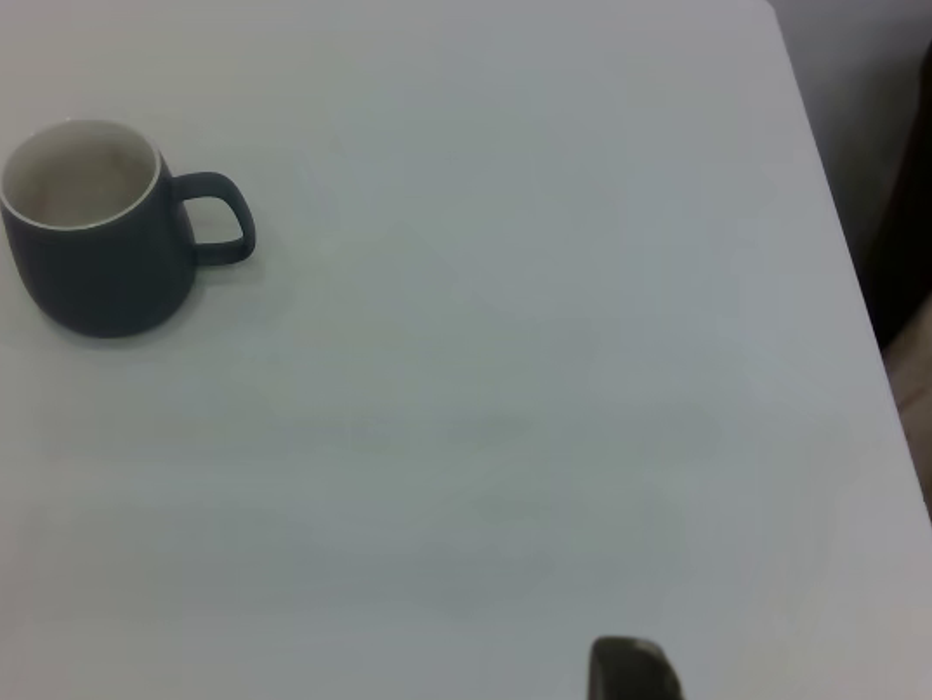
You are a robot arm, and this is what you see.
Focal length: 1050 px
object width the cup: 10 cm
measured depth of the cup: 52 cm
